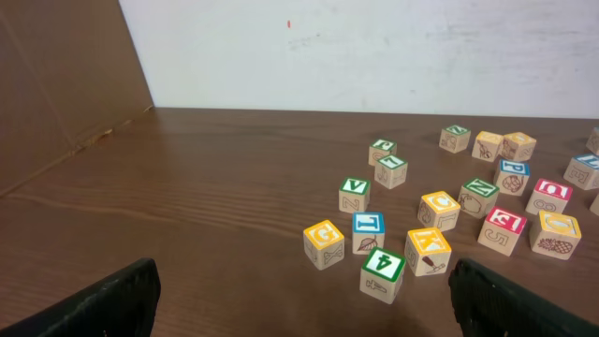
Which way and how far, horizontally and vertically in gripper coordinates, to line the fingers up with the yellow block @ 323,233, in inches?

The alignment correction needed for the yellow block @ 323,233 in the gripper's frame is 0.8 inches right and 4.5 inches down.

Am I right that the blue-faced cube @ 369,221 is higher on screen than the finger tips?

Yes.

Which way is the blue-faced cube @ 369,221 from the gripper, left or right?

Right.

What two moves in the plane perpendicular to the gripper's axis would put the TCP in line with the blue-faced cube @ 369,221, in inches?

It's 2.7 inches right and 4.3 inches down in the gripper's frame.

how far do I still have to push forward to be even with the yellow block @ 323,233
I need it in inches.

Roughly 6.5 inches ahead of the tips.

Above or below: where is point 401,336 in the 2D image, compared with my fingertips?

In the 2D image, point 401,336 is below the fingertips.

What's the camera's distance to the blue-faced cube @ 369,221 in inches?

11.9 inches, roughly.

